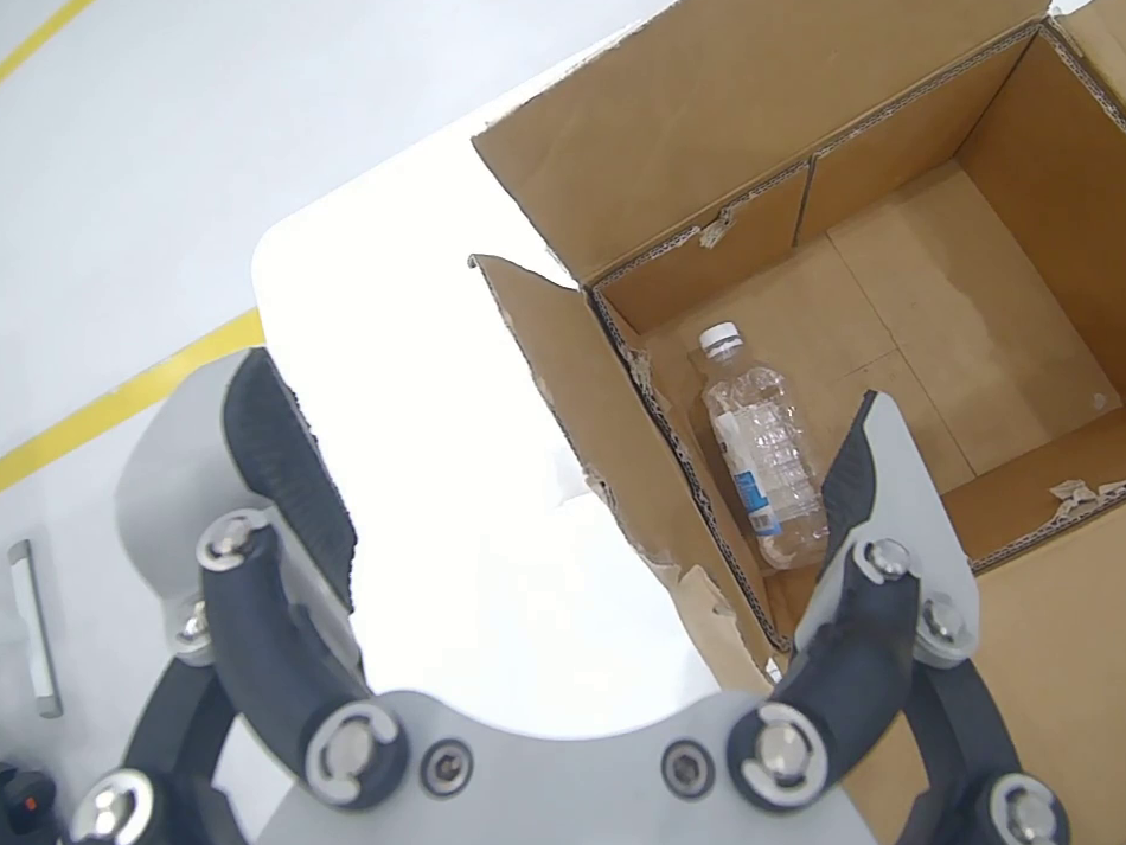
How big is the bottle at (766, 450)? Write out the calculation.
Physical size ≈ 18.5 cm
Edge pixels: (720, 324), (808, 564)
Size in the image = √((808 − 720)² + (564 − 324)²) = 256 px
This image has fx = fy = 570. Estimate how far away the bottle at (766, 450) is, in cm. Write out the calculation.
Distance = focal length × physical size ÷ size in the image = 570 × 18.5 ÷ 256 = 41.2 cm
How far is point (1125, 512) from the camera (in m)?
0.255
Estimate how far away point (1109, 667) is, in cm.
23.3
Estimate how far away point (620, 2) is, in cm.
122.5
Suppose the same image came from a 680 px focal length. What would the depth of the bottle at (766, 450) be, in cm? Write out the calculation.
Distance = focal length × physical size ÷ size in the image = 680 × 18.5 ÷ 256 = 49.1 cm
